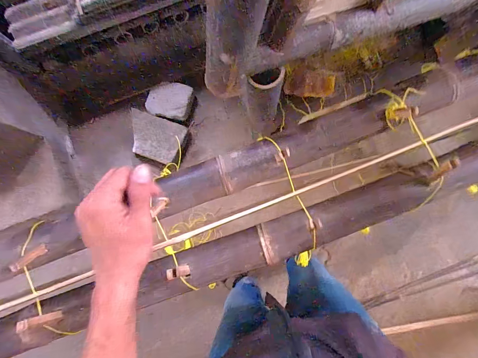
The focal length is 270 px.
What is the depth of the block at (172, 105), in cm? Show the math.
Opposite edges: (148, 94), (193, 107)
True span ≈ 21.9 cm
Span in pixels = √((193 - 148)² + (107 - 94)²) = 47 px
Depth = focal length · true span / span in pixels = 270 · 21.9 / 47 = 125.8 cm
